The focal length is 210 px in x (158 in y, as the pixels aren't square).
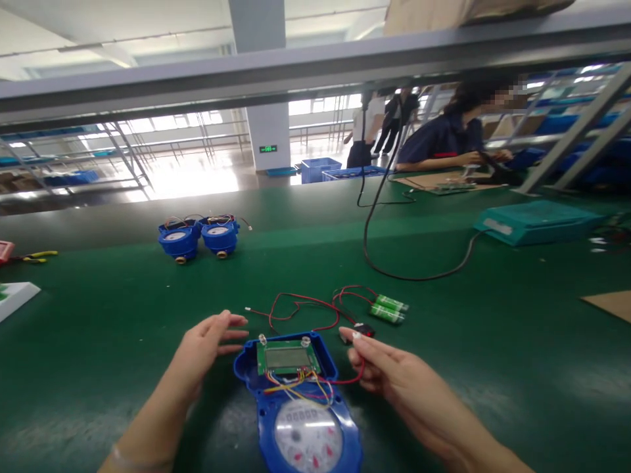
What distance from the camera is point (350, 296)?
432 millimetres

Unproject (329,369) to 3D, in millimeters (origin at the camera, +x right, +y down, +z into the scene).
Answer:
(12, 190, 238)

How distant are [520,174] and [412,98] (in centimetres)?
475.1

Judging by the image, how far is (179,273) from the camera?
46.5 centimetres

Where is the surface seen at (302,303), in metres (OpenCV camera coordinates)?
(-0.028, 0.172, 0.414)

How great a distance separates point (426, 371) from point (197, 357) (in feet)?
0.78

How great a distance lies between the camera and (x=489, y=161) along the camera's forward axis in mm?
1056

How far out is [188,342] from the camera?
227 millimetres

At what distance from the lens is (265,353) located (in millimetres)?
235

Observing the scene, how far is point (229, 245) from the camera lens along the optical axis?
20.02 inches

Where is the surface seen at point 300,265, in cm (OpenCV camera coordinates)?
(-4.0, 9.3, 52.4)

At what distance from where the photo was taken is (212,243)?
47.8cm

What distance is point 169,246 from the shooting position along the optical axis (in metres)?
0.45

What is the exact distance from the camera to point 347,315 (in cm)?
40.0
